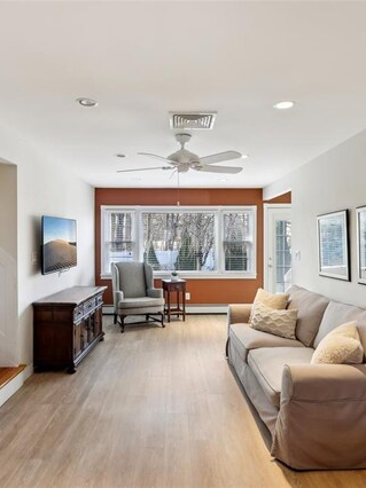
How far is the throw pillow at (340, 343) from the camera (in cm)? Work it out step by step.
Edge pixels: (311, 355), (363, 355)
True size ≈ 36.2 cm
Size in the image = 363 − 311 = 52 px
Focal length ≈ 350 px
Depth = focal length × true size / size in the image = 350 × 36.2 / 52 = 243.7 cm
